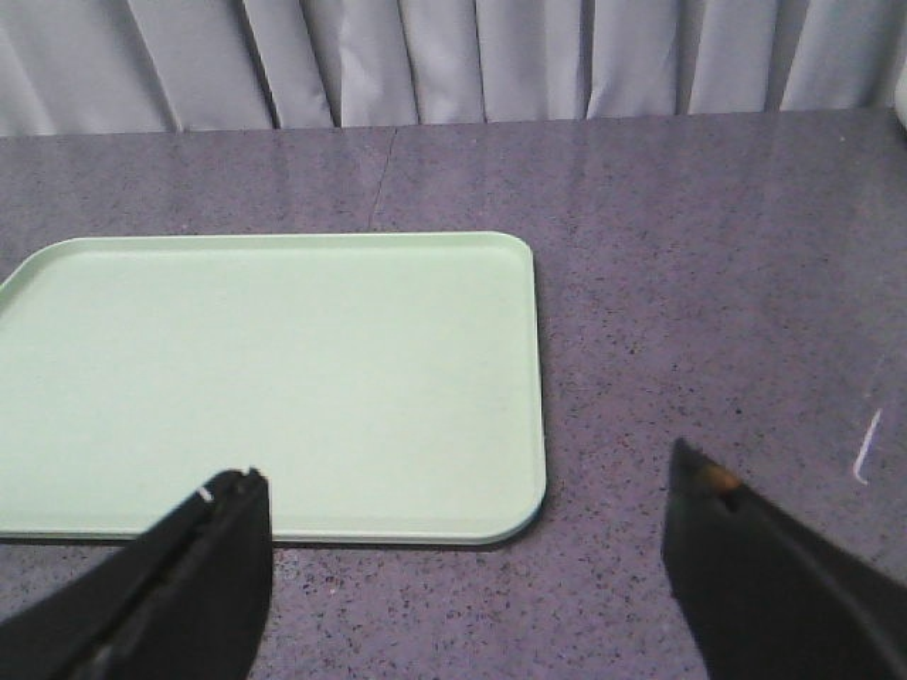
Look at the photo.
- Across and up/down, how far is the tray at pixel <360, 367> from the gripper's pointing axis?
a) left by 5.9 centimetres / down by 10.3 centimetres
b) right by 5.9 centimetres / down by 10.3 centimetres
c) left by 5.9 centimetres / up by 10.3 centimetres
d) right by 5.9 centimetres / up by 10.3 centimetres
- a)
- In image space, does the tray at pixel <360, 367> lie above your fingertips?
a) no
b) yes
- b)
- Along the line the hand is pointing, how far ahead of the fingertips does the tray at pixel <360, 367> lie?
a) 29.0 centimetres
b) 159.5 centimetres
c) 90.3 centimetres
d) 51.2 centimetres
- a)
